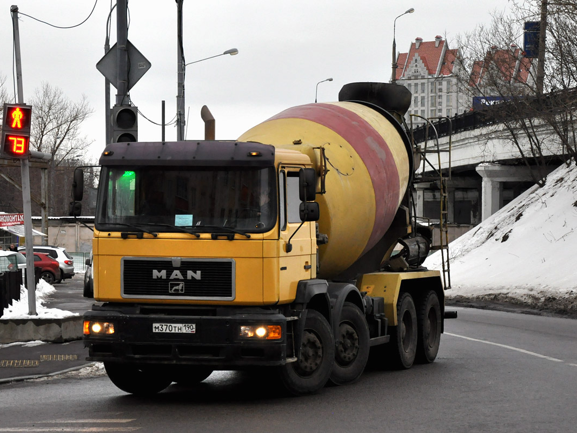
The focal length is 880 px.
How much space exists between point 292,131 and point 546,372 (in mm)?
4350

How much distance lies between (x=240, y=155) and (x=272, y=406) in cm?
247

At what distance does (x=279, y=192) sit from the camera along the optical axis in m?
8.61

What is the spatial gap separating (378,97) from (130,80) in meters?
3.81

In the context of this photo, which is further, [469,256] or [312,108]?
[469,256]

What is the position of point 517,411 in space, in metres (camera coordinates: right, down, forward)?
(2.14, 1.82, 8.21)

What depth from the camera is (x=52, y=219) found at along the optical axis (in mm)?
61439

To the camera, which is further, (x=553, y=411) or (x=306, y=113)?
(x=306, y=113)

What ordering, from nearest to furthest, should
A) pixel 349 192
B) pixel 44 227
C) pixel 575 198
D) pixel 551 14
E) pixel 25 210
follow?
pixel 349 192
pixel 25 210
pixel 551 14
pixel 575 198
pixel 44 227

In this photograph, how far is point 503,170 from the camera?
136 ft

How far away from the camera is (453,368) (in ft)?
38.0

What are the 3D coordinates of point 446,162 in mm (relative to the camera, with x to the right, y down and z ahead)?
(6692, -2281, 37204)

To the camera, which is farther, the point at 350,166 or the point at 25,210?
the point at 25,210

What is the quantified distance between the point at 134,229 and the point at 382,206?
397cm

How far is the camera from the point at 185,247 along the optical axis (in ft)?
27.2

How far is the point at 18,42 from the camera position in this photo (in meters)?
14.1

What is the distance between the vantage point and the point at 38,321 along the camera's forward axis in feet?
43.7

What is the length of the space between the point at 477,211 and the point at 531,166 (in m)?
15.0

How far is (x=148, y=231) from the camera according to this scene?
8391mm

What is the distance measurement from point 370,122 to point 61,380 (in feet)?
17.0

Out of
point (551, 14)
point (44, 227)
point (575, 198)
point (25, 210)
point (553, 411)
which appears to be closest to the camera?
point (553, 411)

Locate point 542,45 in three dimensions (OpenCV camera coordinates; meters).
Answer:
(8.33, -5.61, 28.88)

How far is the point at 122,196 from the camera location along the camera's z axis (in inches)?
339
